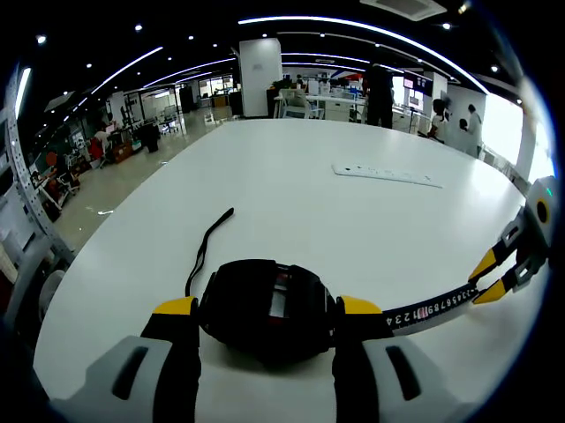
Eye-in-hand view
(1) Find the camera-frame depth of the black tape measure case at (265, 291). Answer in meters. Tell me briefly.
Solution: 0.08 m, roughly.
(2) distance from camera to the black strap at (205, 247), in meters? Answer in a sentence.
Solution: It's 0.21 m away.
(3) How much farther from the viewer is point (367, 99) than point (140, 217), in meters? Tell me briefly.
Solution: Looks like 1.96 m.
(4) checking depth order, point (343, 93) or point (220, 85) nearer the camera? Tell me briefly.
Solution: Point (343, 93), by the look of it.
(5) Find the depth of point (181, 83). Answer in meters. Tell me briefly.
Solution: Close to 4.48 m.
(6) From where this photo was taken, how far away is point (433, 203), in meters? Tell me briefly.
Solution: 0.27 m or so.
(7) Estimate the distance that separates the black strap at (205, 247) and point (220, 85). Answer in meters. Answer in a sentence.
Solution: It comes to 6.37 m.
